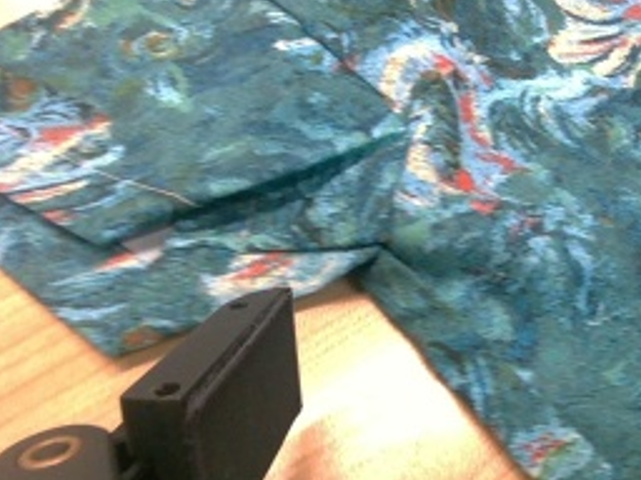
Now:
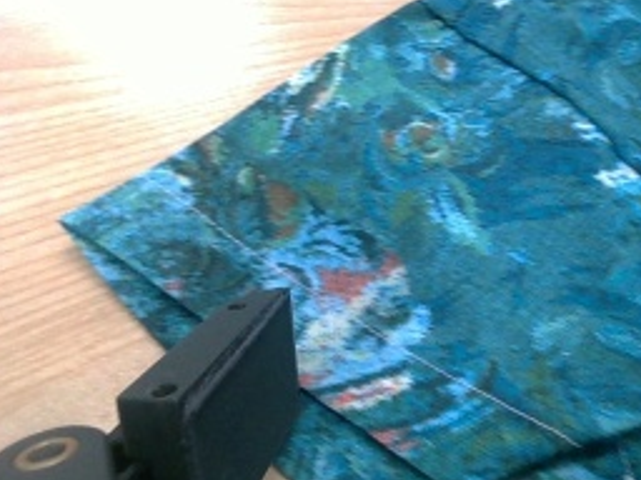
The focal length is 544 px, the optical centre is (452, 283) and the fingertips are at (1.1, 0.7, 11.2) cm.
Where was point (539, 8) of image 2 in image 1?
out of view
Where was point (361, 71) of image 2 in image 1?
[108, 0]
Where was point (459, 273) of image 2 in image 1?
[157, 124]
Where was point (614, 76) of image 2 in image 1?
out of view
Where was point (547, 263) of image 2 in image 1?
[231, 111]
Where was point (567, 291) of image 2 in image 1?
[241, 126]
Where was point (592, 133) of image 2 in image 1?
[280, 18]
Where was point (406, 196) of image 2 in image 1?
[130, 80]
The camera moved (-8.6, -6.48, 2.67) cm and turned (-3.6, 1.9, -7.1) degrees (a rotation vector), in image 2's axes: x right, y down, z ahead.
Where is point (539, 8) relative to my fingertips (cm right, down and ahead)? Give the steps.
Same point in image 1: out of view, so can't triangulate
Depth by eye ≈ 16.6 cm
Right of the camera = (x - centre x) * depth / focal length = (539 - 452) * 16.6 / 544 = 2.7 cm
Down from the camera = (y - centre y) * depth / focal length = (8 - 283) * 16.6 / 544 = -8.4 cm
From the fingertips = (right, down, depth) - fingertips = (2.7, -8.4, 16.6) - (1.1, 0.7, 11.2) = (1.6, -9.1, 5.4) cm
Would the fingertips close on that exact spot? no
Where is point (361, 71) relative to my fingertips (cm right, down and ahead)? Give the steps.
Same point in image 1: (108, 0)
Lens distortion: small
Without the rotation = (108, 0) rotated by (3.6, -1.9, 7.1) degrees = (111, -96)
Disparity in x = 111 - 361 = -250 px
Pixels from centre = 111 - 452 = -341 px
Depth = (focal length * move right - pixels from centre * move ahead) / disparity = (544 * (-8.6) - (-341) * 2.67) / (-250) = (-4678.4 - (-910.47)) / (-250) = -3767.93 / (-250) = 15.1 cm
Right of the camera = (x - centre x) * depth / focal length = (361 - 452) * 15.1 / 544 = -2.5 cm
Down from the camera = (y - centre y) * depth / focal length = (71 - 283) * 15.1 / 544 = -5.9 cm
From the fingertips = (right, down, depth) - fingertips = (-2.5, -5.9, 15.1) - (1.1, 0.7, 11.2) = (-3.6, -6.6, 3.9) cm
Would the fingertips close on that exact spot? no
